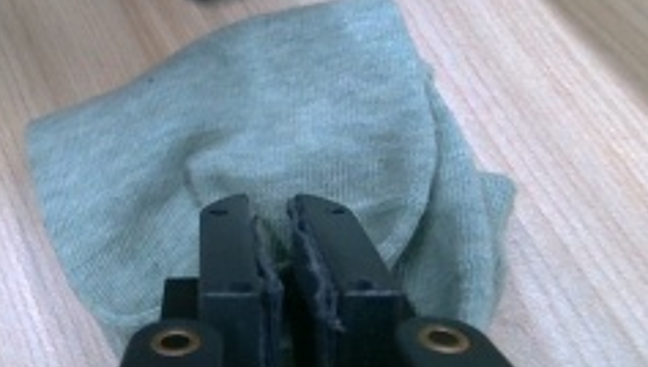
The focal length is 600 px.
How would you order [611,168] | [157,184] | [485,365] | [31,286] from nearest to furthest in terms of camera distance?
[485,365]
[157,184]
[31,286]
[611,168]

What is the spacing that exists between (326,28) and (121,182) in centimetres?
4.4

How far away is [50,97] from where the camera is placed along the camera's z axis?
0.452 ft

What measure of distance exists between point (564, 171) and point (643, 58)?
1.41 inches

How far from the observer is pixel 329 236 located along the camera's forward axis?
0.077m

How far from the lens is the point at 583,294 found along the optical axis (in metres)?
0.128

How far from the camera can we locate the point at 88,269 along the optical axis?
0.096 metres

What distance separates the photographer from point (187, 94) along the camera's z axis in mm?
103

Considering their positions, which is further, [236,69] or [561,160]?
[561,160]

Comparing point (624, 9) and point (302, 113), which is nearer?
point (302, 113)

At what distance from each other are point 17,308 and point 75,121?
1.71 inches

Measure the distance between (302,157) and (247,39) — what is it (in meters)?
0.025

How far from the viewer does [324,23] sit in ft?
0.348

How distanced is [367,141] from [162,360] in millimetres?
55

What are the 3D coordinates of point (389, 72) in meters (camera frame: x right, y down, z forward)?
(0.010, -0.018, 0.103)

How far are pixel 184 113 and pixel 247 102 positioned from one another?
0.44 inches

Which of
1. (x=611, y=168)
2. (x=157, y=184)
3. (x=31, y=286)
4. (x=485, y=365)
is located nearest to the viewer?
(x=485, y=365)

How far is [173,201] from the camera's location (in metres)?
0.097

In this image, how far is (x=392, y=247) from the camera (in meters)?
0.093

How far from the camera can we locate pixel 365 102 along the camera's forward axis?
0.101m

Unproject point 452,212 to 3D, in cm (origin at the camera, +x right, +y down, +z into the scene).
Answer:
(2.0, 0.5, 9.8)

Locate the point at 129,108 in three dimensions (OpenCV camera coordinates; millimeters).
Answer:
(-36, -14, 105)

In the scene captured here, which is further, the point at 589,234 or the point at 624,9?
the point at 624,9
